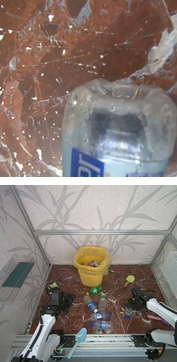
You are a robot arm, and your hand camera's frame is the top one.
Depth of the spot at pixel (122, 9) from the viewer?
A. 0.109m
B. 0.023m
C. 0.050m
A.
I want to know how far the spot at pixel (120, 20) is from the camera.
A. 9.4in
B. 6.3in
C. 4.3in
C.
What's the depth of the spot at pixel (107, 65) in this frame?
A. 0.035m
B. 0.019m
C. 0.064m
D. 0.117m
D.
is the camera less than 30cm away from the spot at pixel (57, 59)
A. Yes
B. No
A.
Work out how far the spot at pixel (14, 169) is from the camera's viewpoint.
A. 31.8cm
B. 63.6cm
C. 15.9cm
C.
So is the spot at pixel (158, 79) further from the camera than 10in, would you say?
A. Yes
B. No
B.
